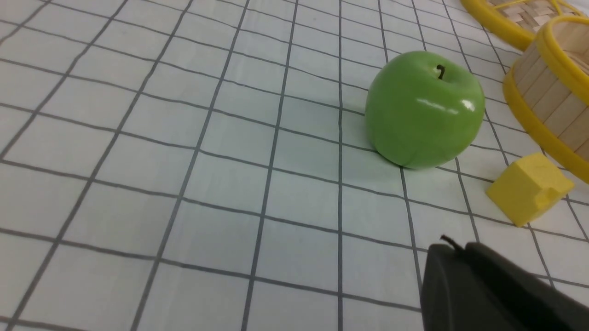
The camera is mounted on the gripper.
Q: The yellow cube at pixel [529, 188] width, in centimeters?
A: That'd be about 4.8 centimeters.
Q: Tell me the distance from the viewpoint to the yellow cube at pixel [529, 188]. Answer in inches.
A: The depth is 11.3 inches.
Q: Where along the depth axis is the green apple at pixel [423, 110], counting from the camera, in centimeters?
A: 26.3 centimeters or so.
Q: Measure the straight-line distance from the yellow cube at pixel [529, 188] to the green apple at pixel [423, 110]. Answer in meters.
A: I get 0.096 meters.
